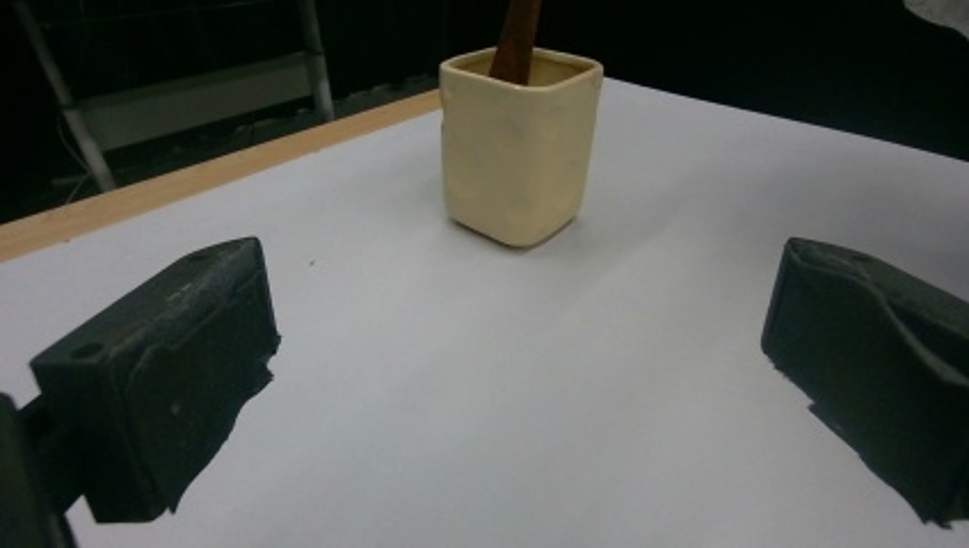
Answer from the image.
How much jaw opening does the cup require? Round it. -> 10 cm.
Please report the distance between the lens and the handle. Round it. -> 31 cm.
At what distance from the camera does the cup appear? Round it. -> 29 cm.
